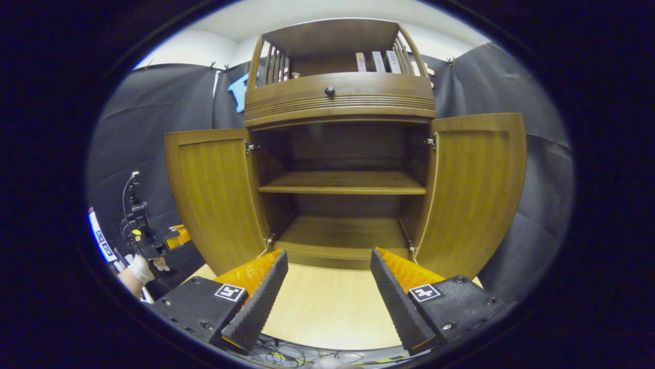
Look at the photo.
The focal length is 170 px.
Query: Hey, which is nearer the camera, the light wooden table seen at (327, 307) or the point at (263, 197)?
Result: That would be the light wooden table seen at (327, 307).
Query: Let me check the distance from the point at (406, 111) to the brown shoe cabinet seen at (340, 100).
Result: I get 178 millimeters.
Query: how far away is the brown shoe cabinet seen at (340, 100) from the camera in this shot
Result: Estimated at 372 millimeters.
Query: Need depth of the point at (435, 198) from the camera.
Result: 370 millimeters from the camera.
Query: Is the point at (312, 119) or is the point at (287, 206) the farther one from the camera?
Result: My answer is the point at (287, 206).
Query: Give me the depth of the point at (295, 278).
Result: 535 millimeters, roughly.
Query: Estimate the true distance between the point at (312, 119) and the light wooden table seen at (327, 307).
Result: Somewhere around 644 millimeters.
